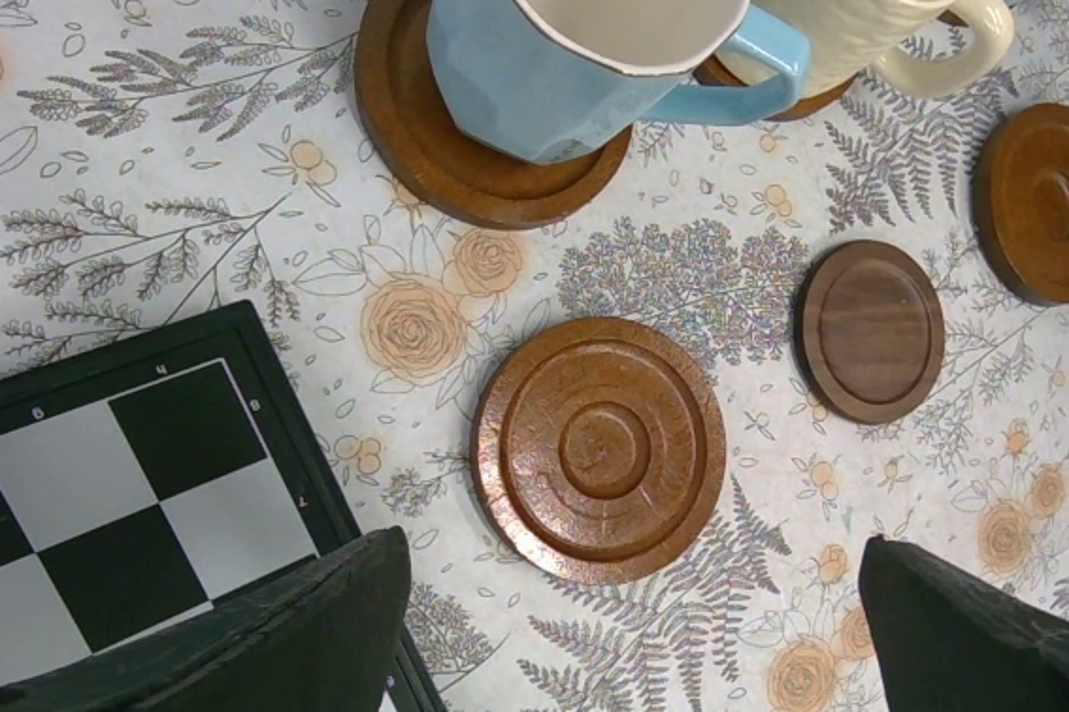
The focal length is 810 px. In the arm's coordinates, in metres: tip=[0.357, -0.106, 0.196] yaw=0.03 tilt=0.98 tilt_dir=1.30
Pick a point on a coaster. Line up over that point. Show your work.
Coaster: at (596, 426)
Where the gripper would land: (448, 524)
Gap right in the image ~ 0.058 m
Gap up in the image ~ 0.040 m
Image right, in the arm's axes = (cos(yaw), sin(yaw)) = (cos(0.03), sin(0.03)) = (1.000, 0.030)
Image up, in the arm's axes = (-sin(yaw), cos(yaw)) = (-0.030, 1.000)
Move = gap right * image right + gap up * image up = 0.058 * (1.000, 0.030) + 0.040 * (-0.030, 1.000) = (0.057, 0.042) m
Goal = tip + move = (0.357, -0.106) + (0.057, 0.042) = (0.414, -0.064) m
Distance to move = sqrt(0.057**2 + 0.042**2) = 0.071 m
Lined up to begin with (within 0.02 m)? 0.071 >= 0.02, so no
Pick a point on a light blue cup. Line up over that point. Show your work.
Light blue cup: at (559, 68)
Where the gripper would land: (448, 524)
Gap right in the image ~ 0.006 m
Gap up in the image ~ 0.129 m
Image right, in the arm's axes = (cos(yaw), sin(yaw)) = (cos(0.03), sin(0.03)) = (1.000, 0.030)
Image up, in the arm's axes = (-sin(yaw), cos(yaw)) = (-0.030, 1.000)
Move = gap right * image right + gap up * image up = 0.006 * (1.000, 0.030) + 0.129 * (-0.030, 1.000) = (0.002, 0.129) m
Goal = tip + move = (0.357, -0.106) + (0.002, 0.129) = (0.359, 0.023) m
Distance to move = sqrt(0.002**2 + 0.129**2) = 0.129 m
Lined up to begin with (within 0.02 m)? 0.129 >= 0.02, so no
